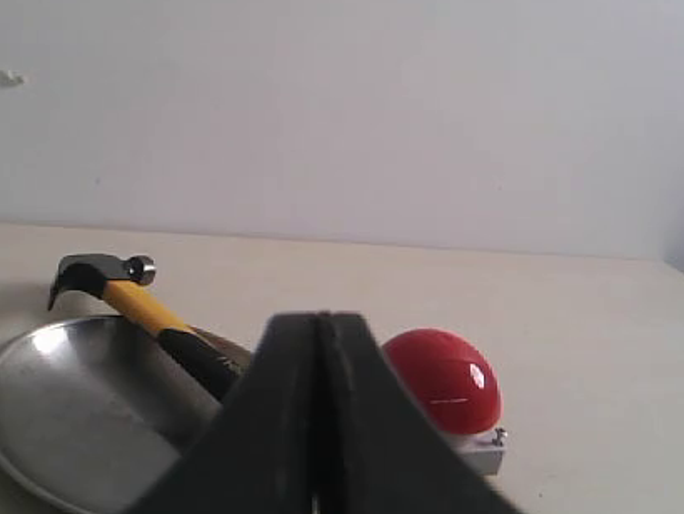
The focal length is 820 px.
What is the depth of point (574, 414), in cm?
65.8
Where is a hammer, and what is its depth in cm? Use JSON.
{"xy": [114, 281], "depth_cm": 57.5}
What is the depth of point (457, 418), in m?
0.512
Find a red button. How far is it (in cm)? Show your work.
Pixel: (444, 372)
Edge pixels: (415, 331), (489, 430)
Size in the image = √((489 - 415)² + (430 - 331)²) = 124 px
Real size ≈ 7.6 cm
Depth = focal length × real size / size in the image = 820 × 7.6 / 124 = 50.3 cm
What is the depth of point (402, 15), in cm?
76.7
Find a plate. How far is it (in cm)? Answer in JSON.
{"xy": [89, 411], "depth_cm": 48.9}
